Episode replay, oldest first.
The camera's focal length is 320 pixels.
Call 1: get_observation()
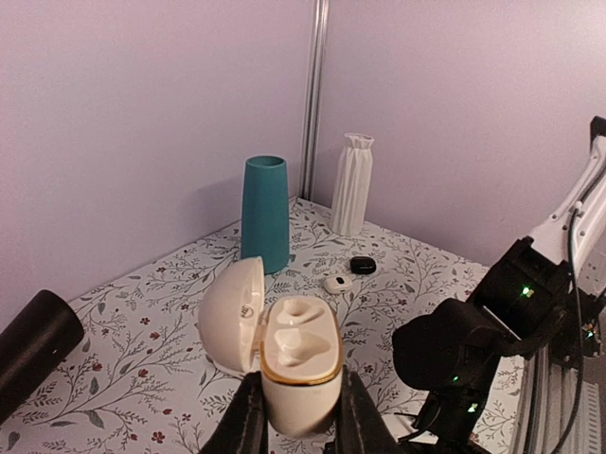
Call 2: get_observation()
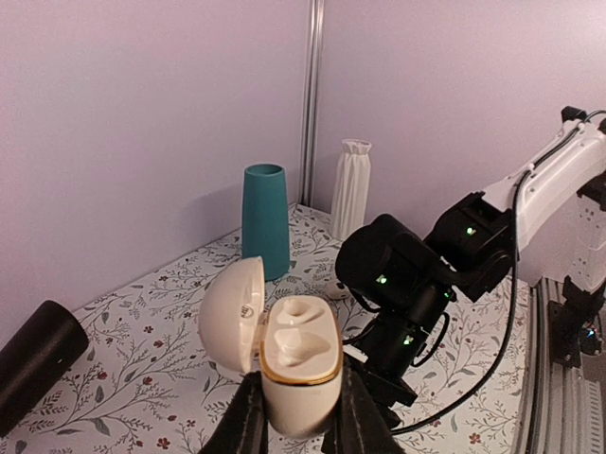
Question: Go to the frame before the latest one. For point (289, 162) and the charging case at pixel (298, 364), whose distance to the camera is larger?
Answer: Point (289, 162).

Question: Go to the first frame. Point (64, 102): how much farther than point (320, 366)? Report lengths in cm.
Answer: ~30.3 centimeters.

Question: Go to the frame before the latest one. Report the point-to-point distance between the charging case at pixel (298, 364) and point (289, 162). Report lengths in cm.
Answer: ~86.0 centimeters.

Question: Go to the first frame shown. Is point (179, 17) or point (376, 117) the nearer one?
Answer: Point (179, 17).

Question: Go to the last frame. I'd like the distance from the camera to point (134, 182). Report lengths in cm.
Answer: ~53.6 centimeters.

